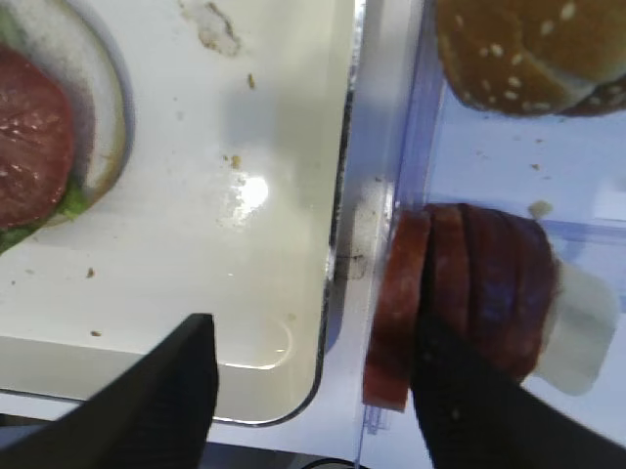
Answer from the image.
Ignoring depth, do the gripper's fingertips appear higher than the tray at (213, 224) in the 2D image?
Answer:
no
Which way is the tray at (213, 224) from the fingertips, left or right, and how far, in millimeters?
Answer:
left by 41 mm
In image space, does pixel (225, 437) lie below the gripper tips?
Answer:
yes
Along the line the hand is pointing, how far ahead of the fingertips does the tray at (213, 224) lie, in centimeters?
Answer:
8.2 cm
